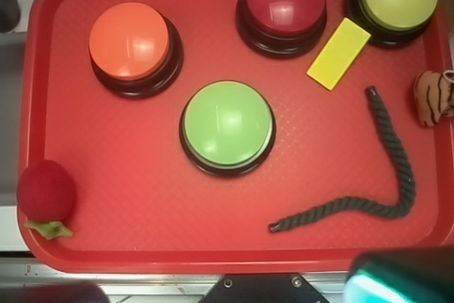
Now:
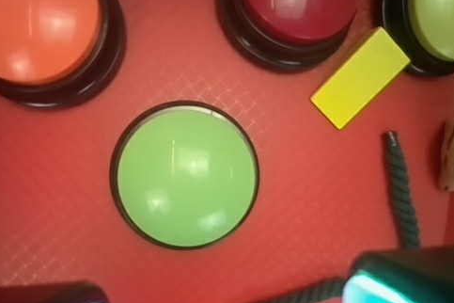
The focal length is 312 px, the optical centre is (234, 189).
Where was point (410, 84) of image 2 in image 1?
[381, 53]
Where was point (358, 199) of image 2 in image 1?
[354, 138]
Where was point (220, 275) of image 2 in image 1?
[257, 198]
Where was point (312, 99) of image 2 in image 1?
[307, 73]
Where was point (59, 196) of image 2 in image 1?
[148, 151]
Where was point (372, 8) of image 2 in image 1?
[343, 9]
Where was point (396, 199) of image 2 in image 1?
[383, 134]
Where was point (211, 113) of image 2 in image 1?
[238, 83]
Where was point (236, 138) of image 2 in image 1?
[255, 97]
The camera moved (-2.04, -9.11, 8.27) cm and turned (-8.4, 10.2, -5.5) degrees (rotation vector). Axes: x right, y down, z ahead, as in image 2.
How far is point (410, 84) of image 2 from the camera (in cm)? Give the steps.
Match in image 1: (381, 53)
Lens distortion: too large to triangulate
Depth by eye ≈ 21.8 cm
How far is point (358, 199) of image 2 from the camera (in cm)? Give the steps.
Match in image 1: (354, 138)
Lens distortion: small
Corrected for the turn = (354, 138) rotated by (8.4, -10.2, 5.5) degrees = (303, 103)
Shift in y = 103 − 199 = -96 px
Pixels from centre = 103 − 189 = -86 px
Depth = (focal length × move down − pixels from centre × move ahead) ÷ shift = (312 × (-9.11) − (-86) × 8.27) ÷ (-96) = (-2842.32 − (-711.22)) ÷ (-96) = -2131.1 ÷ (-96) = 22.2 cm
